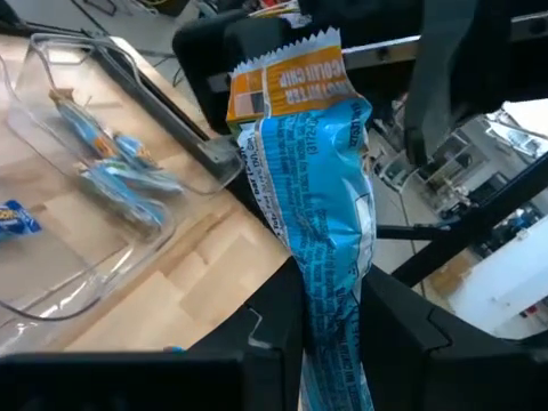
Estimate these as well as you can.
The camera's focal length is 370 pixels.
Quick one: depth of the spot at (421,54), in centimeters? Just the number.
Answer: 11.8
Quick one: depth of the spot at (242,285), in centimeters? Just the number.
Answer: 53.0
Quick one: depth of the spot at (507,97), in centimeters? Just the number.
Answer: 15.5
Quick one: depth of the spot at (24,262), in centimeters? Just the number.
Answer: 33.8
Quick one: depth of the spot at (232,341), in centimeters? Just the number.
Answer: 6.1
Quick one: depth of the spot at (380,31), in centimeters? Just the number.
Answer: 16.8
